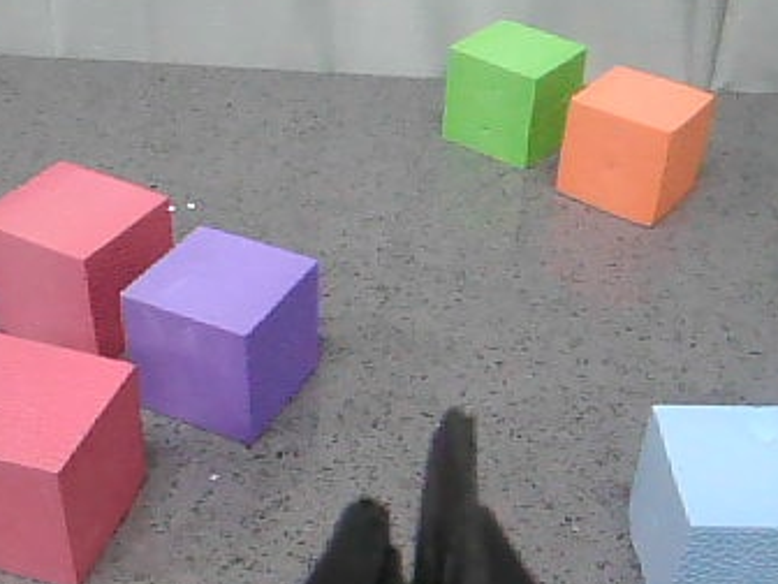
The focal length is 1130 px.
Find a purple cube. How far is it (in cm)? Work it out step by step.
Position in the image: (225, 314)
Edge pixels: (187, 420), (250, 240)
Span in the image = sqrt((250 - 187)^2 + (420 - 240)^2) = 191 px
Real span: about 8.1 cm
Depth = focal length * real span / span in the image = 1130 * 8.1 / 191 = 47.9 cm
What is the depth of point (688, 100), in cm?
63.1
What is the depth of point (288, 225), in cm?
62.0
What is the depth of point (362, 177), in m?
0.665
